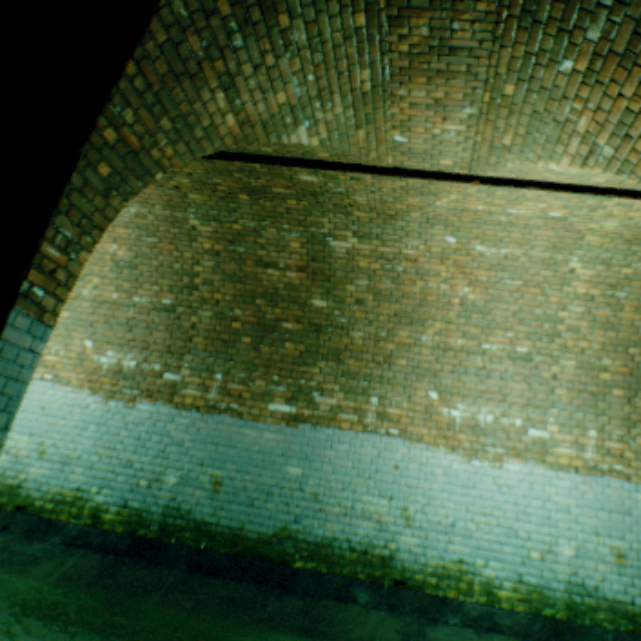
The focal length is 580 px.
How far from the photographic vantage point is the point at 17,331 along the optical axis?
366cm

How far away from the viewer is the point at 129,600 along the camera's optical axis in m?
7.12

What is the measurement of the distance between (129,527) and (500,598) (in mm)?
4652

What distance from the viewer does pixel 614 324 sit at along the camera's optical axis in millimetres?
7382

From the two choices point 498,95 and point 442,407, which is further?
point 442,407

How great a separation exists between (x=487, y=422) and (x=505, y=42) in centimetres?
514

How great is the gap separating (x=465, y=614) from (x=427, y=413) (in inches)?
88.4

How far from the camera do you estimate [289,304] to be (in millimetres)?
8262

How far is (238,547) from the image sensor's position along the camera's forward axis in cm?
791

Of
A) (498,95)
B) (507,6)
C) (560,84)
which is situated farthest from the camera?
(498,95)

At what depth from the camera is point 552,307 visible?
24.5 ft

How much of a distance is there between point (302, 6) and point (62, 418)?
6.90 metres

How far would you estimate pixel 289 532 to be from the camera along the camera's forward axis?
7.86 metres

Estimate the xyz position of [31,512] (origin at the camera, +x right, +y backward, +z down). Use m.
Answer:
(-3.75, -8.40, 2.42)

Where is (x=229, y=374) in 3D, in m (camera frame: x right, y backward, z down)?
(-1.24, -8.46, 0.69)

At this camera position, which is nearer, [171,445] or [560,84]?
[560,84]

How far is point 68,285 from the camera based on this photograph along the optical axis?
402 cm

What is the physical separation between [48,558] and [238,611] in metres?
2.48

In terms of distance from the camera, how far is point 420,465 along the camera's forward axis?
7.83 metres

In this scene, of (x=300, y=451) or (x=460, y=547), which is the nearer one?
(x=460, y=547)

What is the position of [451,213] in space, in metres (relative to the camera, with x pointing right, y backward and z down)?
(1.54, -6.62, -1.27)

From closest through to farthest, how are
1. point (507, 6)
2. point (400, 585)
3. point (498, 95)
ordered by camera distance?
point (507, 6) → point (498, 95) → point (400, 585)

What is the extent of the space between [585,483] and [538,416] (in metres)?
0.93
